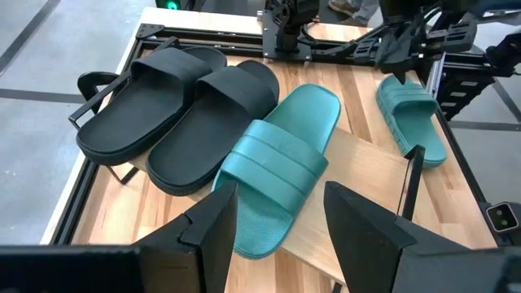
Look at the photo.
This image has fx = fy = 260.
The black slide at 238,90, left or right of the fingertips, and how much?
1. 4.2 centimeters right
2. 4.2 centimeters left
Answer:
2. 4.2 centimeters left
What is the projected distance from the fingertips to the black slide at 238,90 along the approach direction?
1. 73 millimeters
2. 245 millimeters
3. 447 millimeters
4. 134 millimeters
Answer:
2. 245 millimeters
